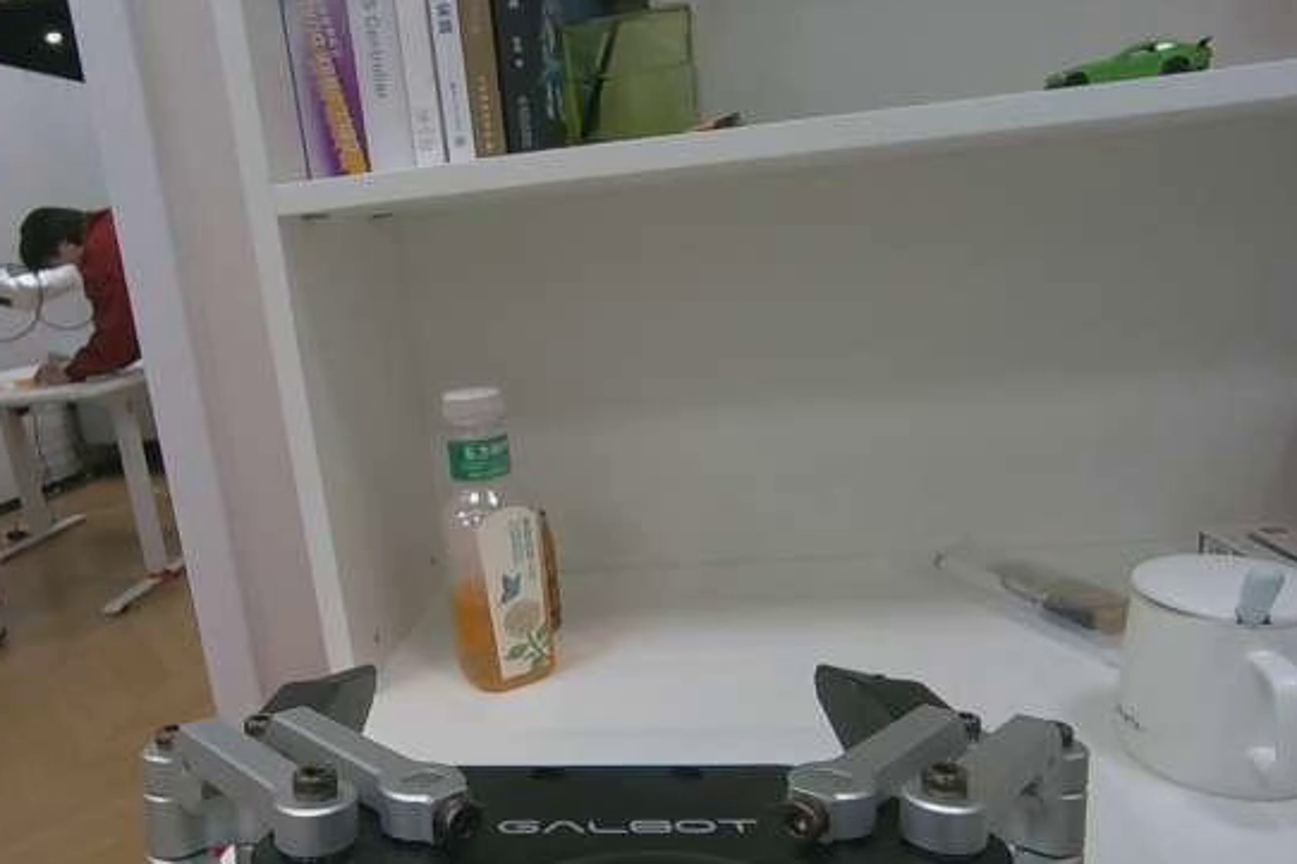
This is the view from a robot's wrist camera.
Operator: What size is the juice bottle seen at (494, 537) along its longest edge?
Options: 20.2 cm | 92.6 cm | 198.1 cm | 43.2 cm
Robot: 20.2 cm
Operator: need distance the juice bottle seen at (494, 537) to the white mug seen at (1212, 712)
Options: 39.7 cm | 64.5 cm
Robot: 39.7 cm
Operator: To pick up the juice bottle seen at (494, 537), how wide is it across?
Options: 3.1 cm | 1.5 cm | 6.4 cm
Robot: 6.4 cm
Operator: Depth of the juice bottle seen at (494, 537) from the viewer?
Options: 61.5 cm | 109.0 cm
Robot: 61.5 cm
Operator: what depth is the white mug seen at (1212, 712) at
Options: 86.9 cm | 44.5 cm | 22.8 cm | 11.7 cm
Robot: 44.5 cm
